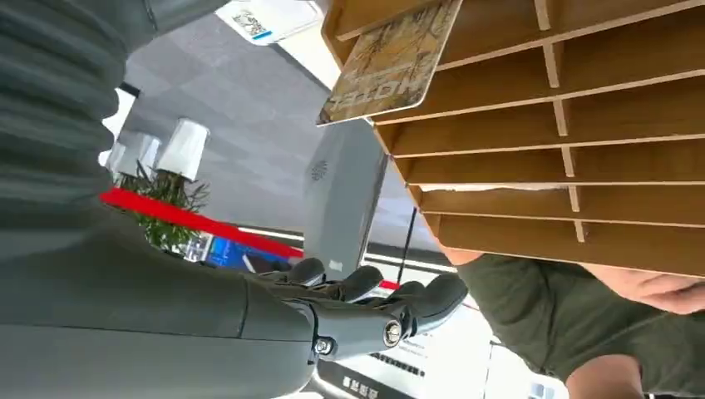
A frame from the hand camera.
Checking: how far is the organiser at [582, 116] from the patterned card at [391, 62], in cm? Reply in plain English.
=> From the organiser at [582, 116] to the patterned card at [391, 62] it is 9.4 cm.
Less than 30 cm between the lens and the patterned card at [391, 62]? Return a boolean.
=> true
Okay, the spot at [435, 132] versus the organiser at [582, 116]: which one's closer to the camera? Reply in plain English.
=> Of the spot at [435, 132] and the organiser at [582, 116], the camera is closer to the organiser at [582, 116].
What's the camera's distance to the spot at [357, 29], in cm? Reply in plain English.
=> The spot at [357, 29] lies at roughly 17.5 cm from the camera.
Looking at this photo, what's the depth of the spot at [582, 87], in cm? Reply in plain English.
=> The distance between the lens and the spot at [582, 87] is 14.4 cm.
